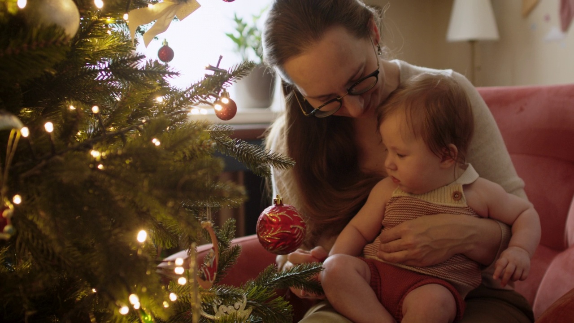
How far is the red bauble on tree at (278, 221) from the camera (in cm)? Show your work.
Edge pixels: (261, 212), (300, 247)
Physical size ≈ 9.0 cm
Size in the image = sqrt((300 - 261)^2 + (247 - 212)^2) = 52 px
Focal length ≈ 460 px
Depth = focal length * physical size / size in the image = 460 * 9.0 / 52 = 79.6 cm
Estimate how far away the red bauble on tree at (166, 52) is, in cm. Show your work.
Edge pixels: (159, 48), (172, 59)
Physical size ≈ 2.9 cm
Size in the image = sqrt((172 - 159)^2 + (59 - 48)^2) = 17 px
Depth = focal length * physical size / size in the image = 460 * 2.9 / 17 = 78.5 cm
